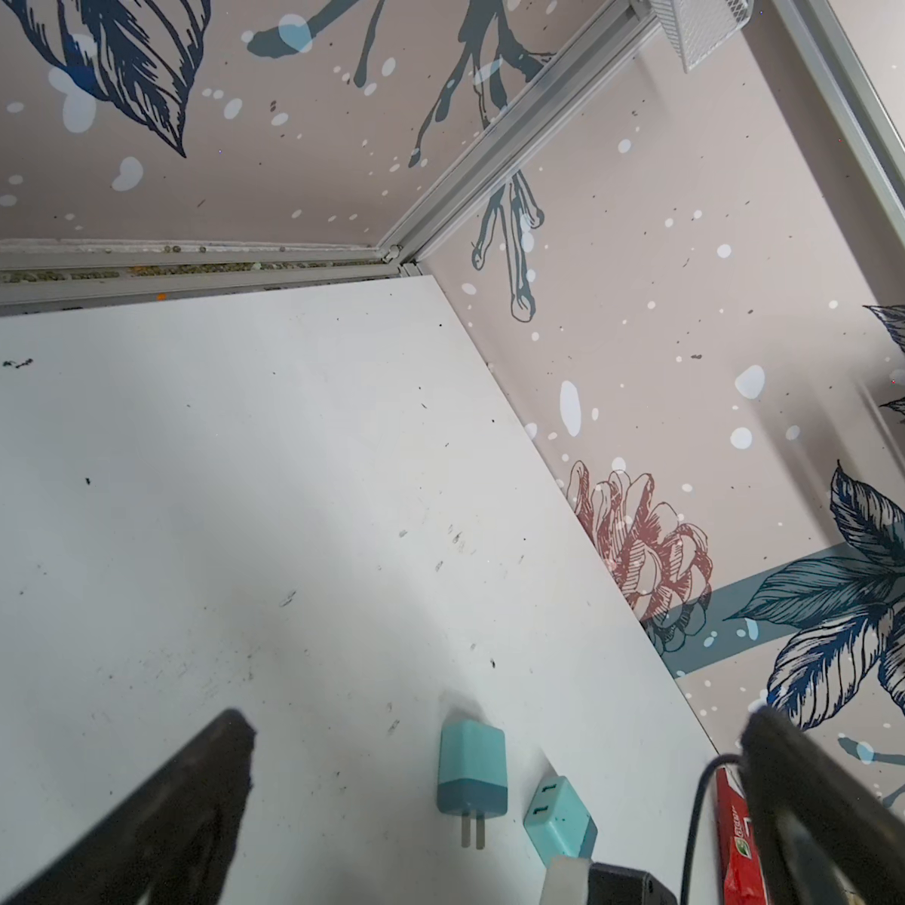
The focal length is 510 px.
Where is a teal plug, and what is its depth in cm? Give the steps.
Position in the image: (474, 743)
Endpoints: (437, 784), (506, 784)
Apparent size = 506 - 437 = 69 px
Real size ~ 4.3 cm
Depth = focal length * real size / apparent size = 510 * 4.3 / 69 = 31.8 cm
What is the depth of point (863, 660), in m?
0.60
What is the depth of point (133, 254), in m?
0.37
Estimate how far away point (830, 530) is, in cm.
57.4
